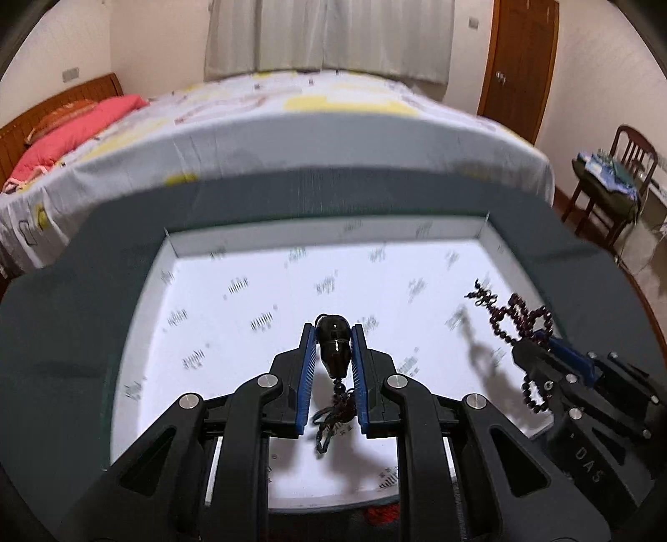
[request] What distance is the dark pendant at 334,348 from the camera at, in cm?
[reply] about 10.7 centimetres
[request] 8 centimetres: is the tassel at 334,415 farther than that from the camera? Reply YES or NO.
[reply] YES
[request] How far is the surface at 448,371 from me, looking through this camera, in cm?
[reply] about 15.6 centimetres
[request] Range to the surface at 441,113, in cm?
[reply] about 46.0 centimetres
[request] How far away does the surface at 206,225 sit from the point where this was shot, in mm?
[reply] about 209 millimetres
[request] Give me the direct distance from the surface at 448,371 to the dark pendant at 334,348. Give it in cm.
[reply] about 10.0 centimetres
